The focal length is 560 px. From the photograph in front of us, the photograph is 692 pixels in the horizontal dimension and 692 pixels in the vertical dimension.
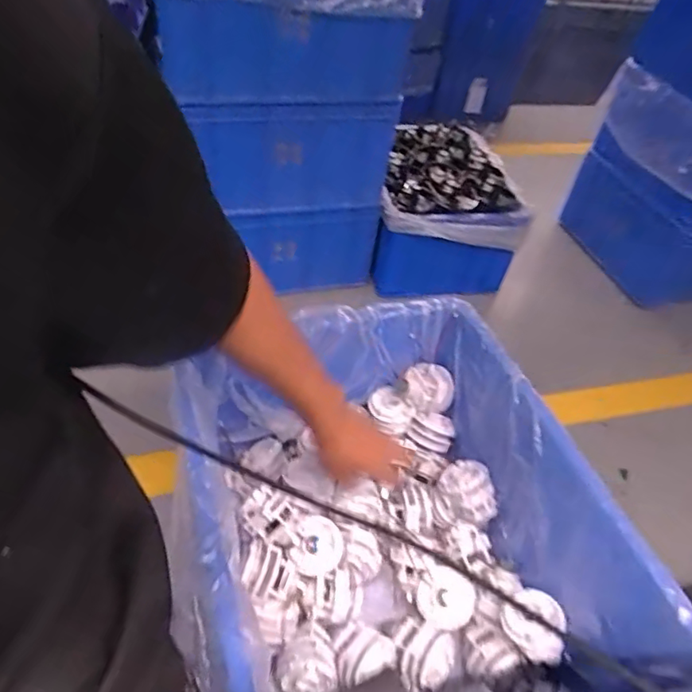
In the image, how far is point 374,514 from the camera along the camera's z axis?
754 millimetres

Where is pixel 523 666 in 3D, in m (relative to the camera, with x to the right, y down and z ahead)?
(0.214, 0.385, 0.676)

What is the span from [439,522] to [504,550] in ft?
0.346

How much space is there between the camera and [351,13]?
1.033 metres

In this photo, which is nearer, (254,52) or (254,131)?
(254,52)

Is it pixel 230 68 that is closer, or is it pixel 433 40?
pixel 230 68

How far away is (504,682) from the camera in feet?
2.218

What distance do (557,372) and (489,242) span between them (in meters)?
0.769

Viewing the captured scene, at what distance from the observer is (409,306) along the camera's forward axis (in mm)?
764

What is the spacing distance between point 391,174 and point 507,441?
2.909 feet

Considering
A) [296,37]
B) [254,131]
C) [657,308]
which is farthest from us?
[657,308]

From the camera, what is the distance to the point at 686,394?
139.0cm

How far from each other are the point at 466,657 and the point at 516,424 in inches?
11.84

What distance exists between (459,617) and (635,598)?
21.9 centimetres

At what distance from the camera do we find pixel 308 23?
3.430 ft

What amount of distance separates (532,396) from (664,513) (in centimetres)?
77.6

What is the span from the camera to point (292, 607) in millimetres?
693

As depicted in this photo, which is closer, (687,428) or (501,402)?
(501,402)

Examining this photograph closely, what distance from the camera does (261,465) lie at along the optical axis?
0.803 metres

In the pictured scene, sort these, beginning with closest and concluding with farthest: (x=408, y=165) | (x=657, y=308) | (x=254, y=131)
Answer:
(x=254, y=131)
(x=408, y=165)
(x=657, y=308)

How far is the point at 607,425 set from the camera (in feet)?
4.428

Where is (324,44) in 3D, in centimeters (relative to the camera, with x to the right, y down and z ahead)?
(-4.1, -58.1, 108.5)

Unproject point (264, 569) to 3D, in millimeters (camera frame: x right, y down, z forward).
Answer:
(-100, 274, 688)
